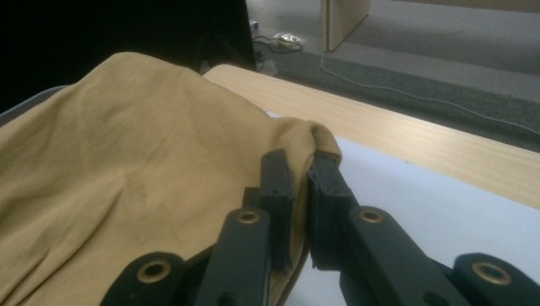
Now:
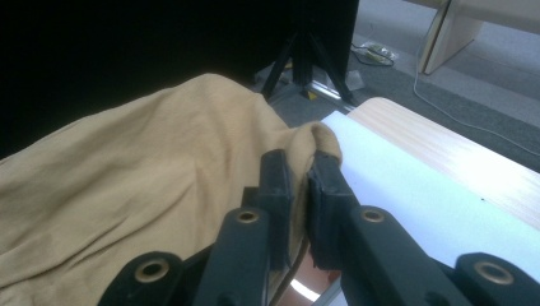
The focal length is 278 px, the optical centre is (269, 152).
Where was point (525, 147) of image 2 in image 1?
[413, 94]
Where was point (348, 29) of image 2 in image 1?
[244, 23]
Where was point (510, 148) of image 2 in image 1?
[401, 98]
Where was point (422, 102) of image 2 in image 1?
[329, 75]
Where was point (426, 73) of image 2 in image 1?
[330, 50]
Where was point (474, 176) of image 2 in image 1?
[274, 101]
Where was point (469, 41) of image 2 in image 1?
[363, 16]
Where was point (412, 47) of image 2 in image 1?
[315, 30]
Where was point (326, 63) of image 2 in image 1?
[236, 57]
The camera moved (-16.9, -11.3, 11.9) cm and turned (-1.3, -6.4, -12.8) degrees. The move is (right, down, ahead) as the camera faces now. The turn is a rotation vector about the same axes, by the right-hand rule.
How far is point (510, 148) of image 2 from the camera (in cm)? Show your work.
Match in image 1: (401, 98)
Lens distortion: small
Without the rotation = (401, 98) rotated by (1.3, 6.4, 12.8) degrees = (452, 124)
Disparity in x = 452 - 510 = -58 px
Pixels from centre = 452 - 269 = 183 px
Depth = (focal length * move right - pixels from centre * move ahead) / disparity = (278 * (-16.9) - 183 * 11.9) / (-58) = (-4698.2 - 2177.7) / (-58) = -6875.9 / (-58) = 118.5 cm
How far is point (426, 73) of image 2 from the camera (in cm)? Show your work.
Match in image 1: (330, 50)
Lens distortion: small
Without the rotation = (330, 50) rotated by (1.3, 6.4, 12.8) degrees = (387, 59)
Disparity in x = 387 - 426 = -39 px
Pixels from centre = 387 - 269 = 118 px
Depth = (focal length * move right - pixels from centre * move ahead) / disparity = (278 * (-16.9) - 118 * 11.9) / (-39) = (-4698.2 - 1404.2) / (-39) = -6102.4 / (-39) = 156.5 cm
